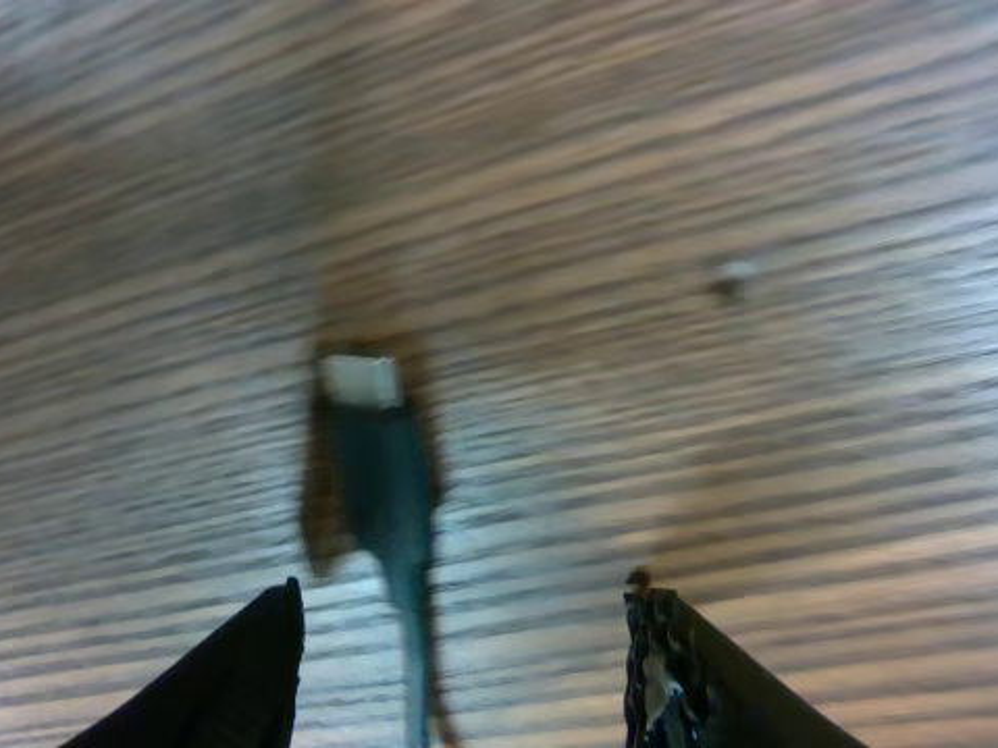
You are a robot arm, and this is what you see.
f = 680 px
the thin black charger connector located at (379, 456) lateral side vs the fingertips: Left.
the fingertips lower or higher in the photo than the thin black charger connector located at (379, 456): Lower.
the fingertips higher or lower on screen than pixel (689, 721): Higher.
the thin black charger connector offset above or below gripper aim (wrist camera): Up 0.025 meters.
